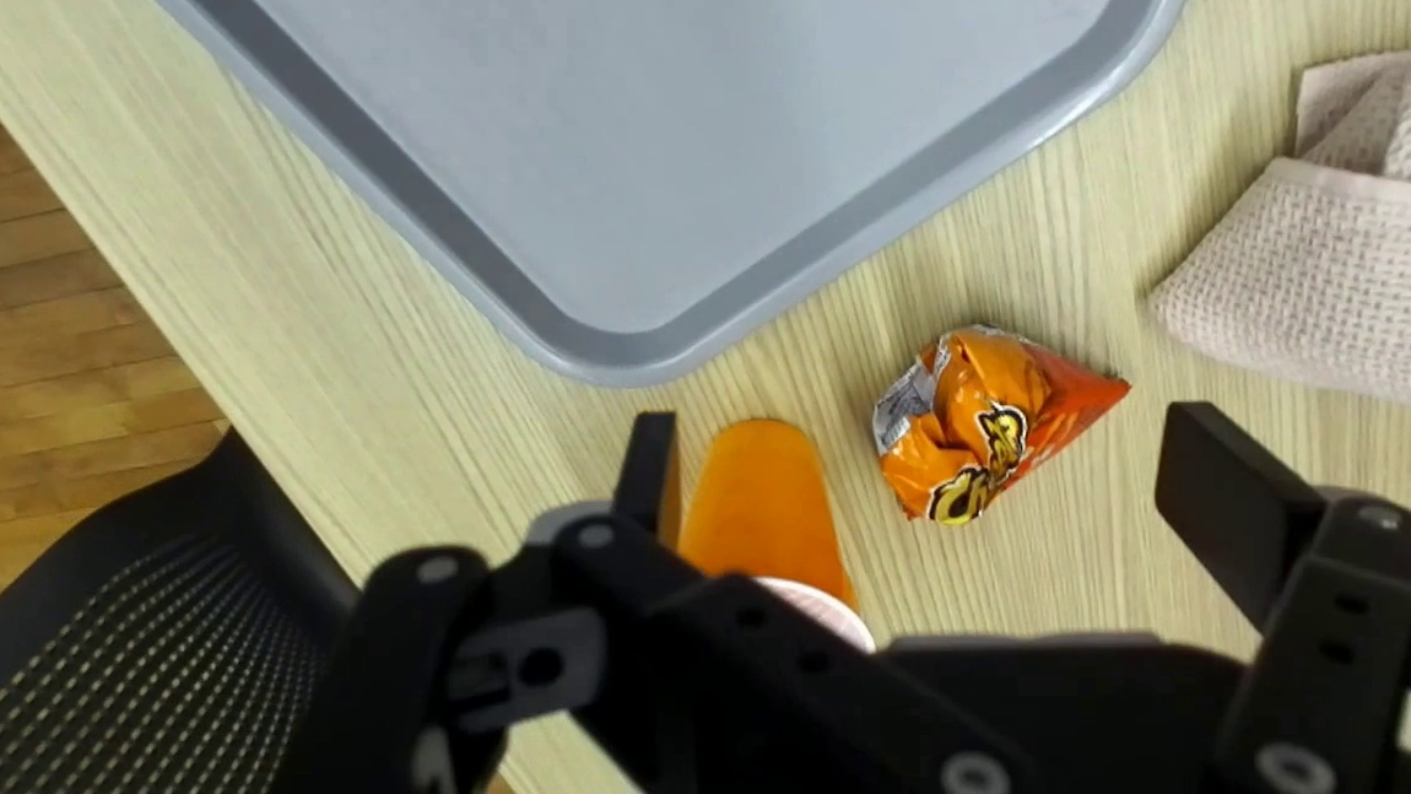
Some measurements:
- Where in the image can you see the orange cup? Write 'NOT_FOUND' for anything that's not in the picture.
- (763, 501)
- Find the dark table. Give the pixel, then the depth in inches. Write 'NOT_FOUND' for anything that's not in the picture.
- NOT_FOUND
- Locate a beige cloth and estimate the distance from the camera (inches). Write 'NOT_FOUND' for anything that's not in the picture.
- (1380, 254), 12 in
- Give a pixel on a crumpled orange snack bag, and its distance along the optical axis in inches. Write 'NOT_FOUND' for anything that's not in the picture.
- (995, 421), 14 in
